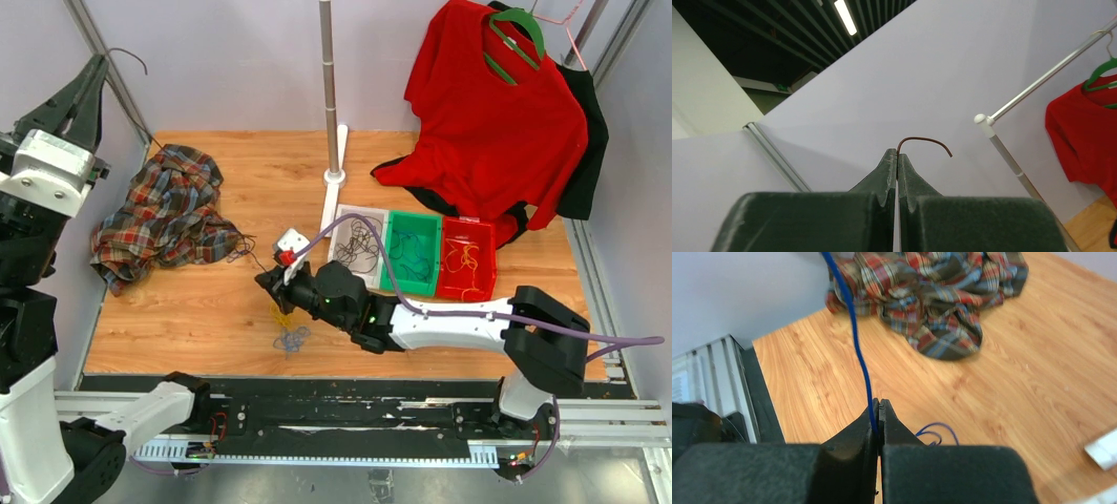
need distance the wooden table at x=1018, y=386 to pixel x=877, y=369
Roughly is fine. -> roughly 9 inches
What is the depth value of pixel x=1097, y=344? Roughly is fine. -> roughly 16 inches
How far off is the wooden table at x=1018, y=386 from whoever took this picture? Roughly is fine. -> roughly 15 inches
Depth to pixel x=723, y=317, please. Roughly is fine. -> roughly 19 inches
